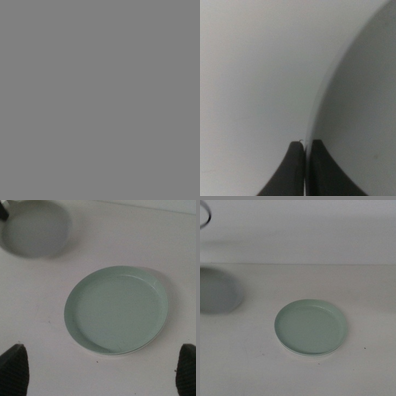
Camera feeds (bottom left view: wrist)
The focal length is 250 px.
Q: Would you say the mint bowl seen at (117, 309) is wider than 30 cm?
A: nope
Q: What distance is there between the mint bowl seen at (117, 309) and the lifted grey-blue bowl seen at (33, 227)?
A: 30.9 cm
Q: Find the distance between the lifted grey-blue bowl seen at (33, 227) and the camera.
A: Maybe 60.4 cm.
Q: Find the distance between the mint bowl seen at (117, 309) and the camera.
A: Approximately 45.3 cm.
